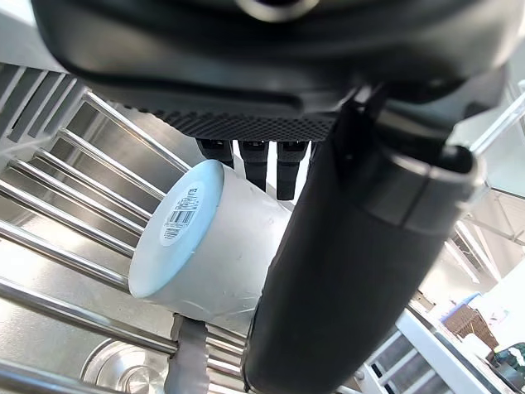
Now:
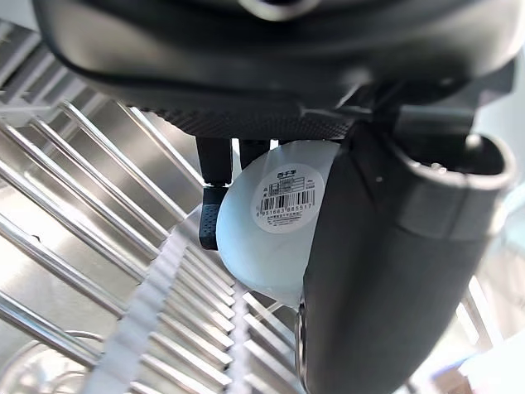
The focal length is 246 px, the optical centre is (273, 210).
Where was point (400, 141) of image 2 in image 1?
on the gripper
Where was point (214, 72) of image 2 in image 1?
on the gripper
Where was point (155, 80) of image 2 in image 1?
on the gripper
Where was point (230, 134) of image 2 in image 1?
on the gripper
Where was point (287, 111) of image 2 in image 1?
on the gripper
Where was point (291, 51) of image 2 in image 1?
on the gripper
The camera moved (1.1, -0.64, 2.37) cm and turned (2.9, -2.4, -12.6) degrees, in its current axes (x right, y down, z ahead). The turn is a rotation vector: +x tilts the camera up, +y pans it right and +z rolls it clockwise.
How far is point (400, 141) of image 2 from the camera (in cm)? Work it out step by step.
In image 1: it moves with the camera, so can't triangulate
Depth ≈ 4.5 cm
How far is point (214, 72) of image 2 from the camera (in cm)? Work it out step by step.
In image 1: it moves with the camera, so can't triangulate
Depth ≈ 4.3 cm
